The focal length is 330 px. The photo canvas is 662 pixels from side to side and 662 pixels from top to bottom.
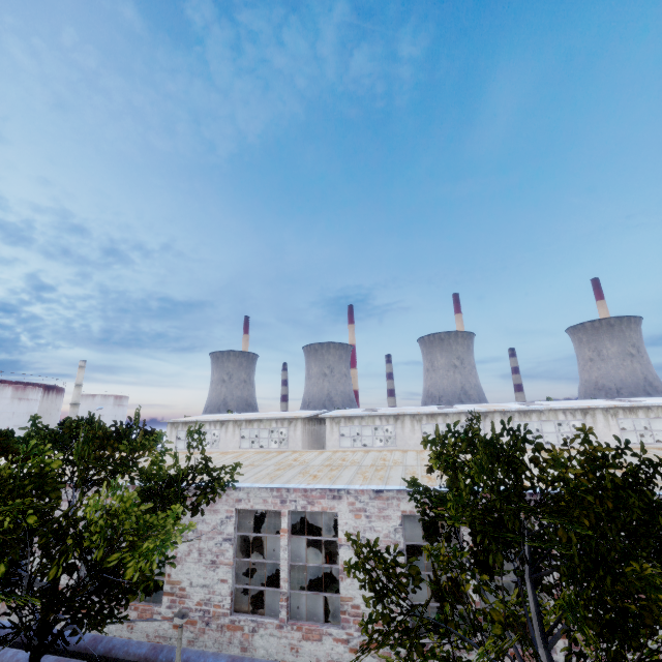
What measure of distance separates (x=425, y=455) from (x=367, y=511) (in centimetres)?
516

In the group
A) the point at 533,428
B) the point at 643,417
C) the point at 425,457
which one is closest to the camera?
the point at 425,457

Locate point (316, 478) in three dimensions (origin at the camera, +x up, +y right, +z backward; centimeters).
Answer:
(-535, -54, -1201)

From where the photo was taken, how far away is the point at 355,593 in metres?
10.0

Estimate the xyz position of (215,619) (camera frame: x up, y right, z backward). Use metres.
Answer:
(-9.40, -3.76, -10.80)

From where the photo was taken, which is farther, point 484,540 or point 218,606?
point 218,606

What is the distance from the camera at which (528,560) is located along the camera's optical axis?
558 cm

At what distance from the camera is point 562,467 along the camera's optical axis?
4957mm

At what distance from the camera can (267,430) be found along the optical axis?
73188 millimetres

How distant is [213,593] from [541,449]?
37.9 ft

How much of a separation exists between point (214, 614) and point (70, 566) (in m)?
6.23

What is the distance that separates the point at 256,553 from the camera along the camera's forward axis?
61.8ft

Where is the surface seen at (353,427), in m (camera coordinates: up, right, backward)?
(-13.66, 3.14, -46.75)

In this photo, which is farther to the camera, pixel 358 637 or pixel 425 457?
pixel 425 457

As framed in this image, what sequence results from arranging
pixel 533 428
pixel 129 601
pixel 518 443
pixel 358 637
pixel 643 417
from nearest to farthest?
pixel 518 443, pixel 129 601, pixel 358 637, pixel 643 417, pixel 533 428

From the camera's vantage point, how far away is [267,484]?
11562 millimetres

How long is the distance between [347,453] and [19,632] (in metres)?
12.1

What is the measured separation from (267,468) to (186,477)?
6.03 meters

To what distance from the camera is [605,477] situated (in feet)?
14.8

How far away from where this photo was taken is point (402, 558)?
9953 mm

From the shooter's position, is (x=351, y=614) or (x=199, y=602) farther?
(x=199, y=602)

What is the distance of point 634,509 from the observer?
15.2 ft

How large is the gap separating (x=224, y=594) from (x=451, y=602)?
871 centimetres
